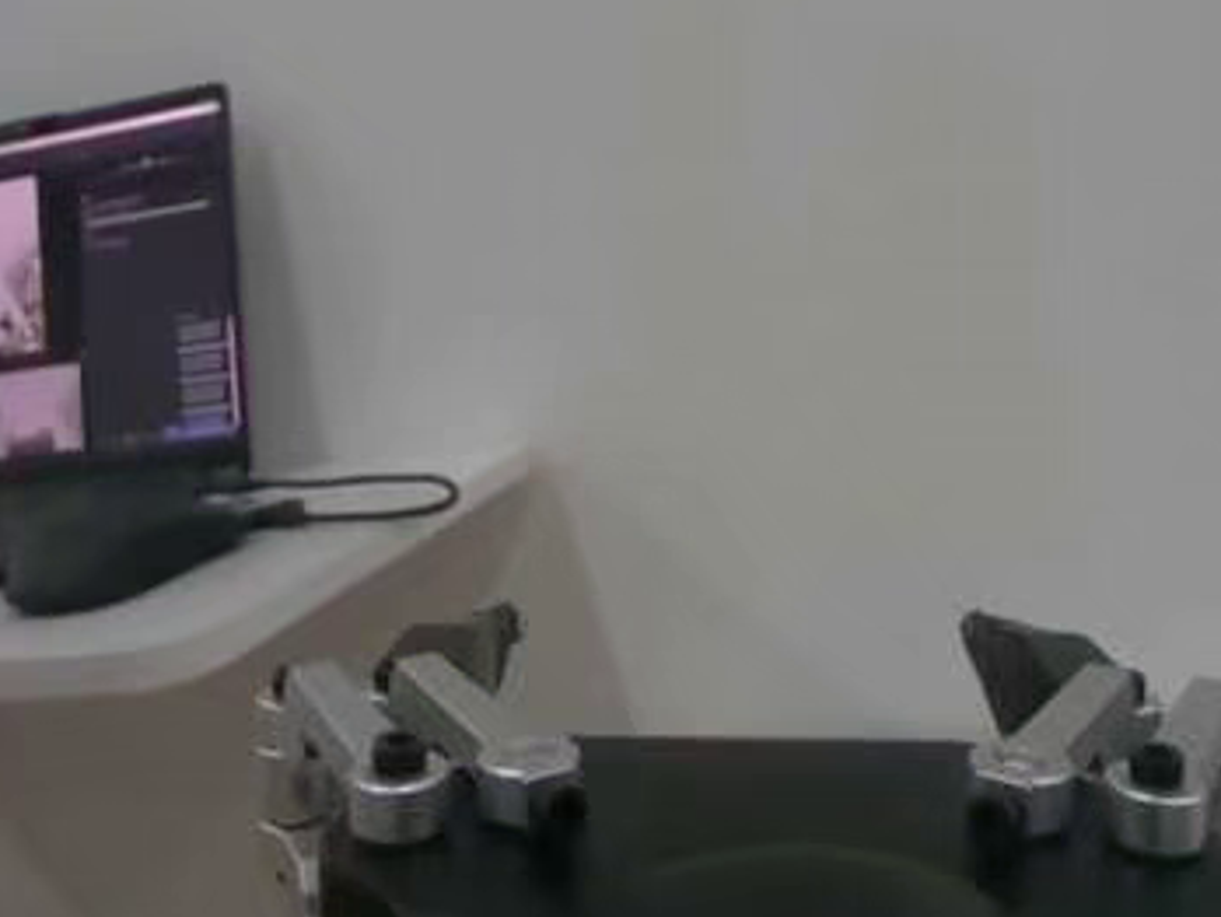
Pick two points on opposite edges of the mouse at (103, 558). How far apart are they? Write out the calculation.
Real size ~ 10.6 cm
Opposite edges: (6, 583), (250, 522)
Apparent size = sqrt((250 - 6)**2 + (583 - 522)**2) = 252 px
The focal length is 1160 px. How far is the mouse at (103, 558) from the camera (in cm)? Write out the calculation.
Distance from the camera = focal length * real size / apparent size = 1160 * 10.6 / 252 = 48.8 cm
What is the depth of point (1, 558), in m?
0.519
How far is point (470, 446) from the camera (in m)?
0.731
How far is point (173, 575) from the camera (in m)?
0.484
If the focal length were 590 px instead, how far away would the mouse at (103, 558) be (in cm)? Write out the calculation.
Distance from the camera = focal length * real size / apparent size = 590 * 10.6 / 252 = 24.8 cm
